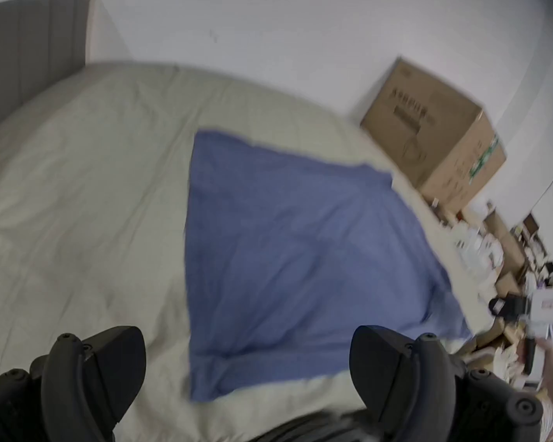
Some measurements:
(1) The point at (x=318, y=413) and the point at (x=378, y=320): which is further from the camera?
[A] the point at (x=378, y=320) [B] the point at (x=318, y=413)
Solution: [A] the point at (x=378, y=320)
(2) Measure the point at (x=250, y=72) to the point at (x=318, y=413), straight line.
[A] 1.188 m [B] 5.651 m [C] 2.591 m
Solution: [A] 1.188 m
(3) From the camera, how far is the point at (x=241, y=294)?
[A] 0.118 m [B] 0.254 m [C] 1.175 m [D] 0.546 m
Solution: [B] 0.254 m
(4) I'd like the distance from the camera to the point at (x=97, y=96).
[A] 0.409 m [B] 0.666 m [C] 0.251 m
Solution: [A] 0.409 m
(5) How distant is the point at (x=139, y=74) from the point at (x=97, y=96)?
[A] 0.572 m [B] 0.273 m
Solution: [B] 0.273 m
